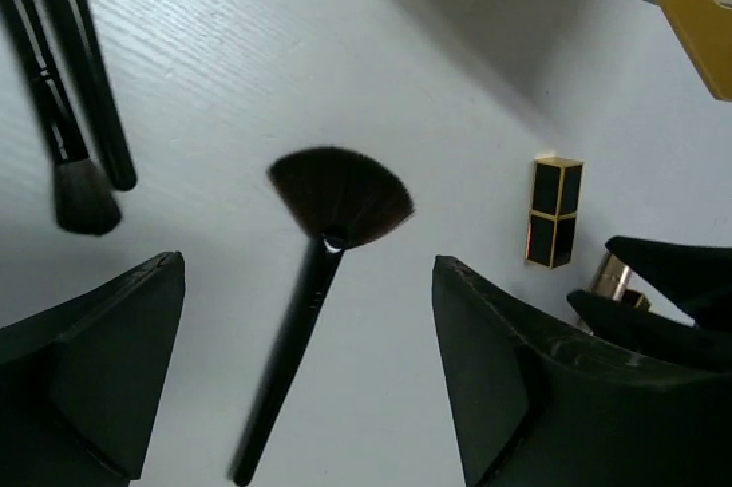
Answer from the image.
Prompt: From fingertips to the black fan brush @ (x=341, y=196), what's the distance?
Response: 0.119 m.

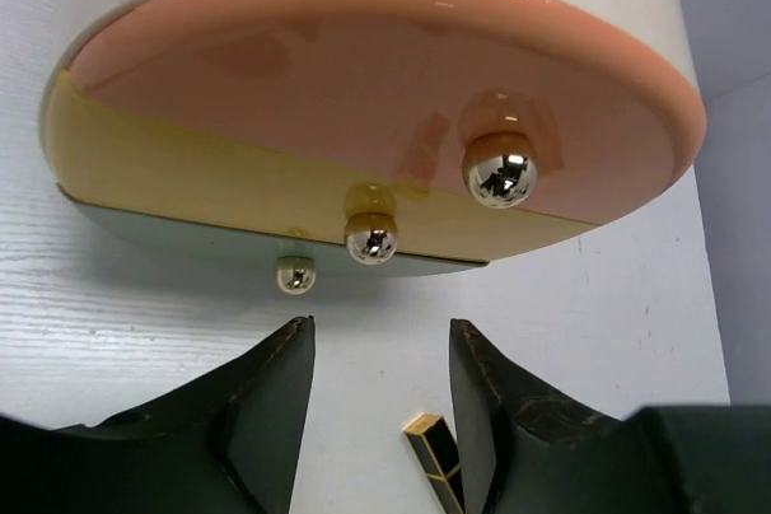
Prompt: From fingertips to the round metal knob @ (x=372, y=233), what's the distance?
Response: 0.063 m.

